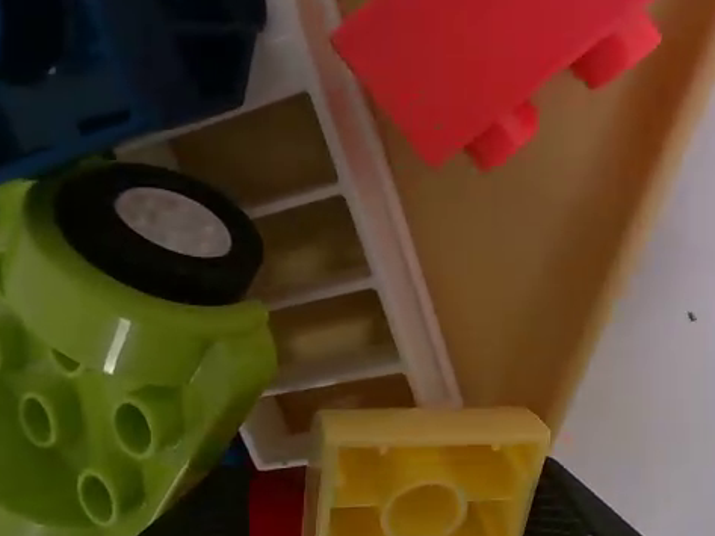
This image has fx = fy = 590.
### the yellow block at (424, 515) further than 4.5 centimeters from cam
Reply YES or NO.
YES

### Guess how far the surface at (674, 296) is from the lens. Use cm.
Looks like 10.0 centimeters.

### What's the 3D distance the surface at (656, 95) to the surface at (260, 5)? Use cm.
roughly 5.9 centimeters

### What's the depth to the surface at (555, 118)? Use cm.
The surface at (555, 118) sits about 9.3 centimeters away.

